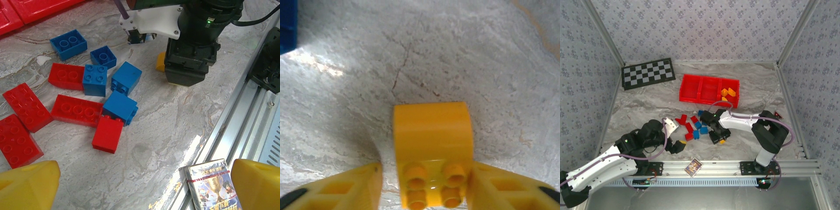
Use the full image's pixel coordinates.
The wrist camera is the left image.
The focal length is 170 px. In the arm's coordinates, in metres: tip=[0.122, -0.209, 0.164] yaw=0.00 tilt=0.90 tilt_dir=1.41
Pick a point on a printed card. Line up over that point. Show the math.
Printed card: pixel (210, 186)
Where the gripper would land: (122, 179)
Gap right in the image: about 0.117 m
Gap up in the image: about -0.010 m
Image right, in the arm's axes = (cos(yaw), sin(yaw)) = (cos(0.00), sin(0.00)) = (1.000, 0.000)
Image up, in the arm's axes = (-sin(yaw), cos(yaw)) = (0.000, 1.000)
Move = gap right * image right + gap up * image up = 0.117 * (1.000, 0.000) + (-0.010) * (0.000, 1.000) = (0.117, -0.010) m
New position = tip + move = (0.122, -0.209) + (0.117, -0.010) = (0.239, -0.219) m
Length of the move = sqrt(0.117^2 + (-0.010)^2) = 0.117 m
Lined up before the move (within 0.02 m)? 0.117 >= 0.02, so no
